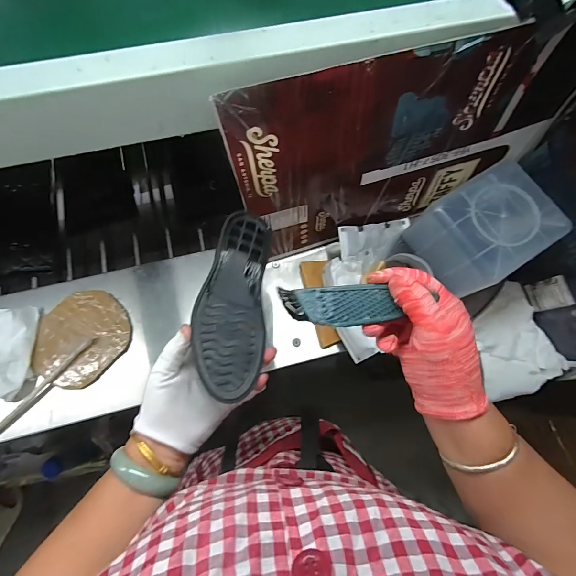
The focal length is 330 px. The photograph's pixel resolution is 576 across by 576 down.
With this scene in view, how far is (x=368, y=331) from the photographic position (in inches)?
11.30

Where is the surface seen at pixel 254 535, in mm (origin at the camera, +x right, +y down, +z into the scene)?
(-22, 163, 224)

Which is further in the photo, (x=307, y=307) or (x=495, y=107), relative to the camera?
(x=495, y=107)

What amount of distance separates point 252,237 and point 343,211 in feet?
0.663

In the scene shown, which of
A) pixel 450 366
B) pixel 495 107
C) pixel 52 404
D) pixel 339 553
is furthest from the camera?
pixel 52 404

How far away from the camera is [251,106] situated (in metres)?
0.333

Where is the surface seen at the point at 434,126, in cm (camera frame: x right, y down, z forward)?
(18.7, -20.7, 41.6)

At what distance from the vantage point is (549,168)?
47.6 cm

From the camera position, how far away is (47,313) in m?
0.568

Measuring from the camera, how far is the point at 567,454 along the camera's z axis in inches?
33.36

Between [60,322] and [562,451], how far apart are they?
3.859ft

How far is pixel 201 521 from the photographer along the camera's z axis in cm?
23.2

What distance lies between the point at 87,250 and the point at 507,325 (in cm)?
79.0

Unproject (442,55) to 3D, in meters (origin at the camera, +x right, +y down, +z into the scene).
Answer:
(0.159, -0.240, 0.331)

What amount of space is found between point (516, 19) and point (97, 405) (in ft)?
2.512

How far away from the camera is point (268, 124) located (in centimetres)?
35.5

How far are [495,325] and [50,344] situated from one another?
29.36 inches

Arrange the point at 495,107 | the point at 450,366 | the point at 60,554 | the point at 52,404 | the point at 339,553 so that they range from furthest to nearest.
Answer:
1. the point at 52,404
2. the point at 495,107
3. the point at 60,554
4. the point at 450,366
5. the point at 339,553

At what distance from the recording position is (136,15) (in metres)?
0.383

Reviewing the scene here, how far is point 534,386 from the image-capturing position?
0.530 metres

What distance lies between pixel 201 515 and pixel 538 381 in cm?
54.4
